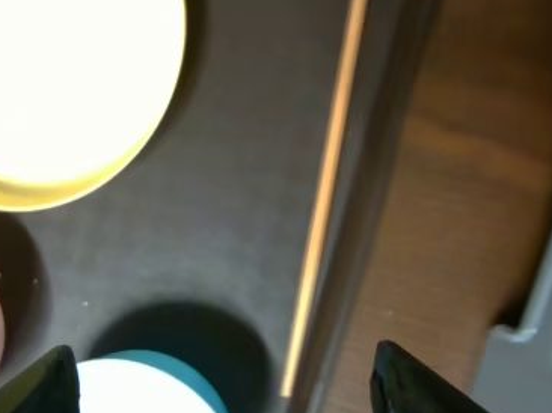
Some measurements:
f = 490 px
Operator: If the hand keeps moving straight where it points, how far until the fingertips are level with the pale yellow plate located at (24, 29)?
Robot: Close to 21.2 cm.
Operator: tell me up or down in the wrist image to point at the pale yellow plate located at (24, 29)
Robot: Nudge it up.
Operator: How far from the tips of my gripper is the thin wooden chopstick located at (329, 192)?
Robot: Something like 17.1 cm.
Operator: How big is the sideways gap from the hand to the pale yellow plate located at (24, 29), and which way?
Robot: Roughly 10.7 cm to the left for the pale yellow plate located at (24, 29).
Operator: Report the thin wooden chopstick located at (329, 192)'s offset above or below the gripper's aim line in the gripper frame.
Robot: The TCP, moving up or down in the gripper's frame to center on the thin wooden chopstick located at (329, 192), needs to go 2.6 cm down.
